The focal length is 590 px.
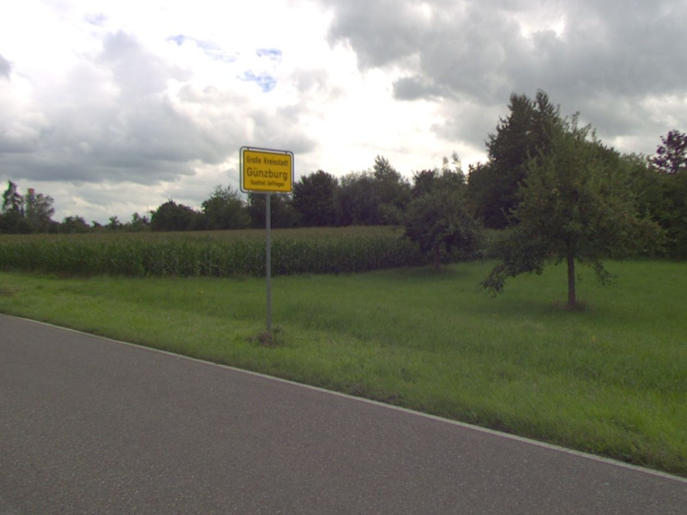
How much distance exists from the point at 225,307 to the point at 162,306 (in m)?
1.86

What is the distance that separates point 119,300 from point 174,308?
2780mm

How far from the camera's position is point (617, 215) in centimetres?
1440

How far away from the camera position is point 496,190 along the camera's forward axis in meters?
50.8

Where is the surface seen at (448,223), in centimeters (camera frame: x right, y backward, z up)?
(538, -2952, 170)

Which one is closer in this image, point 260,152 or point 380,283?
point 260,152

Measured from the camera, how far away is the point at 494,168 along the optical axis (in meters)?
54.6

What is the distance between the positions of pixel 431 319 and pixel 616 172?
27.6 feet

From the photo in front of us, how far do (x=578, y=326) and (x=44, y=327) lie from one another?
10598 millimetres

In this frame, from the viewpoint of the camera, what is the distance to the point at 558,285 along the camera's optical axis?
2453 cm

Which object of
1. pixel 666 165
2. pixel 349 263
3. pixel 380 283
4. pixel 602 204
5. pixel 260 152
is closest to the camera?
pixel 260 152

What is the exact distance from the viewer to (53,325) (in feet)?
36.7

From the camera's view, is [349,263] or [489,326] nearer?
[489,326]

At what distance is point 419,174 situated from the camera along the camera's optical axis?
75.0 m

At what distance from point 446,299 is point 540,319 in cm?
519

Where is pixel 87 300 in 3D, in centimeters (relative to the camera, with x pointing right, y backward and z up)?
(-676, -1611, -110)

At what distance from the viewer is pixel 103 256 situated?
28266mm

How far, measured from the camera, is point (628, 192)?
1655 centimetres

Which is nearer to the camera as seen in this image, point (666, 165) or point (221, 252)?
point (221, 252)

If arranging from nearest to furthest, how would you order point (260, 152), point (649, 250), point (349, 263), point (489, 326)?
1. point (260, 152)
2. point (489, 326)
3. point (649, 250)
4. point (349, 263)

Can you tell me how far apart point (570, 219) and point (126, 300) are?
1210cm

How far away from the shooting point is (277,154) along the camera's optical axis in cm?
922

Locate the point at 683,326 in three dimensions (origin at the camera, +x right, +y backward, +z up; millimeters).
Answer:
(7748, -13031, -1535)
